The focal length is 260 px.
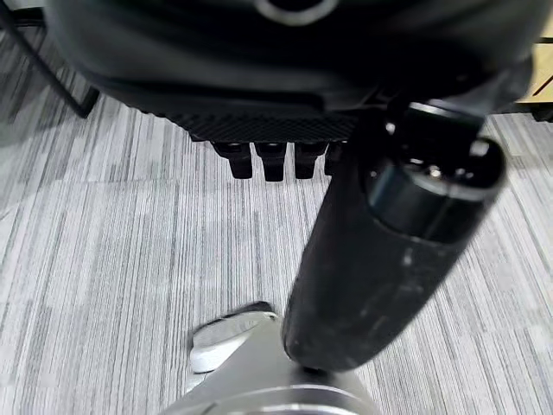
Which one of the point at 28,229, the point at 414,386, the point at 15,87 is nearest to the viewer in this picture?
the point at 414,386

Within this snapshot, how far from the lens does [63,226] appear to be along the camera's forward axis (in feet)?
2.20

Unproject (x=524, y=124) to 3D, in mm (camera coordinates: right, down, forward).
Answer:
(772, -305, 868)

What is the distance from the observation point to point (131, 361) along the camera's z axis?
561 mm

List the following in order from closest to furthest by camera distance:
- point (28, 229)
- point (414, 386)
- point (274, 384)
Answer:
1. point (274, 384)
2. point (414, 386)
3. point (28, 229)

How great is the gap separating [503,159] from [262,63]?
4.8cm

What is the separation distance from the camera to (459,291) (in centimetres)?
64.4

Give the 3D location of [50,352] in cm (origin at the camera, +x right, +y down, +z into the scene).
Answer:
(-52.0, 29.4, 56.1)

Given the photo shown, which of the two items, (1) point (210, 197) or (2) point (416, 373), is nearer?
(2) point (416, 373)

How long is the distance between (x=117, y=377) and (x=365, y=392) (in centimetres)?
65.5

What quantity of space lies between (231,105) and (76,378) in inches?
29.55

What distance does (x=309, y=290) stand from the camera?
2.78 inches

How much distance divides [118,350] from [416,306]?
0.70m

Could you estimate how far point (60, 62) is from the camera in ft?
2.89

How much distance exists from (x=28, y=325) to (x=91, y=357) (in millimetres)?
169

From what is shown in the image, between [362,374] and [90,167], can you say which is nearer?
[362,374]

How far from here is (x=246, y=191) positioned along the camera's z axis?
2.409 feet

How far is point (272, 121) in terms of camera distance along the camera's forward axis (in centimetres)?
6.4

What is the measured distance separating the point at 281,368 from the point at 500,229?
83.7 cm

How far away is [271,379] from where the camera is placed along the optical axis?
10.6cm

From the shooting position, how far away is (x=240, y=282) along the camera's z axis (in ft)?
2.08

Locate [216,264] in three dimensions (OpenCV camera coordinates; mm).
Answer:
(-183, 118, 650)
